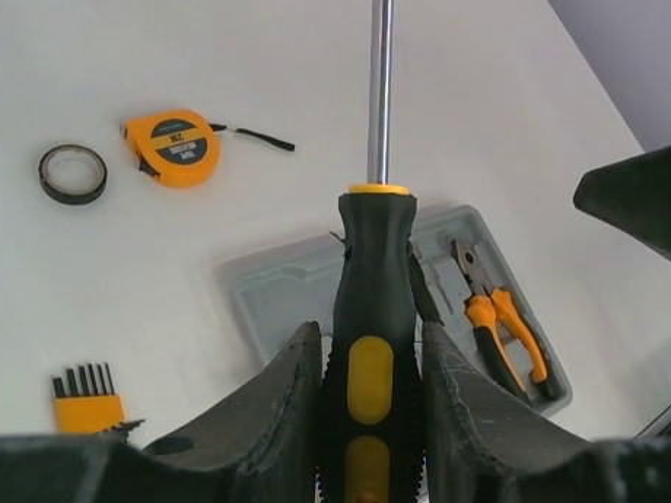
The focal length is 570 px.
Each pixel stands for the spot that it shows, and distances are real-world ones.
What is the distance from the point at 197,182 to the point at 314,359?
1.151 ft

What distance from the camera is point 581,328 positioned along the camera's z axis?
54.5 cm

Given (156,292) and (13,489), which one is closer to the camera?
(13,489)

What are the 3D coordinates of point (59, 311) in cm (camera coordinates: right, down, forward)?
(-17.6, 3.8, 37.4)

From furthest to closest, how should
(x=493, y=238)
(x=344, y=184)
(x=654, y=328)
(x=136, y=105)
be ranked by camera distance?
(x=654, y=328) > (x=493, y=238) > (x=344, y=184) > (x=136, y=105)

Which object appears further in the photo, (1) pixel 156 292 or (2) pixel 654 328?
(2) pixel 654 328

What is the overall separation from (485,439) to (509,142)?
591mm

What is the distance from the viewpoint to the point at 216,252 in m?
0.432

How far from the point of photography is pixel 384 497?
11.8 cm

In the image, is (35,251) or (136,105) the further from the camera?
(136,105)

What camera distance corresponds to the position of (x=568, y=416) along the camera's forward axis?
493 millimetres

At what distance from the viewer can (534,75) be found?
2.271ft

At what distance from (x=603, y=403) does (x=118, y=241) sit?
1.463 ft

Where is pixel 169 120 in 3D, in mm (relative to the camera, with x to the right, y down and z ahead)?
(-124, -99, 442)

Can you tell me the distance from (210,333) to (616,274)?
443 mm

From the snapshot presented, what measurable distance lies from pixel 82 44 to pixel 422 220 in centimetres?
30.8

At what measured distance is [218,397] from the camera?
38.9 cm

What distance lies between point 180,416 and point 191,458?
328mm

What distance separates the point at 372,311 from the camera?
0.124 meters

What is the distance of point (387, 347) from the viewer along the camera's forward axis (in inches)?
4.81

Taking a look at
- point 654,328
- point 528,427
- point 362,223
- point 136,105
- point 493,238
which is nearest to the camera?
point 528,427

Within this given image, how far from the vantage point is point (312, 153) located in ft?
1.661

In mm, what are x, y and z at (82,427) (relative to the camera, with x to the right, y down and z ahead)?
(-151, 106, 347)
